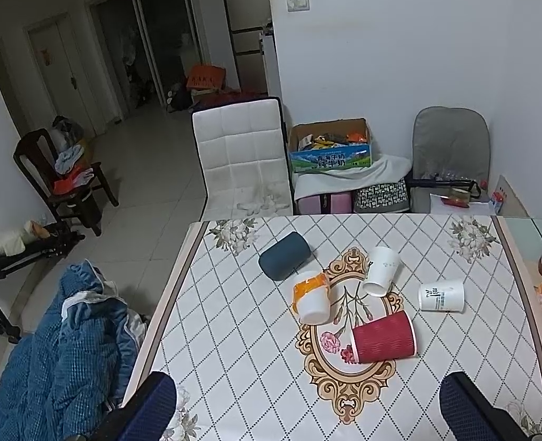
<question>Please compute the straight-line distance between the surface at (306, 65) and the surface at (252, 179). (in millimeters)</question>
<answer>Straight line: 592mm.</answer>
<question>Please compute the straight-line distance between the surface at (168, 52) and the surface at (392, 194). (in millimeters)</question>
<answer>Straight line: 4085mm.</answer>
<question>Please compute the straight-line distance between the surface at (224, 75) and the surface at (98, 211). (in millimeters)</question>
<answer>Straight line: 2450mm.</answer>
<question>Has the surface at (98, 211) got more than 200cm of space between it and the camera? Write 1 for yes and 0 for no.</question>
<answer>1</answer>
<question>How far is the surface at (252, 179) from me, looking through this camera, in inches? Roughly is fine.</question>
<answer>Looks like 60in.</answer>
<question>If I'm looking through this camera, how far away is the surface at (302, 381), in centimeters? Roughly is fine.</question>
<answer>About 54cm.</answer>
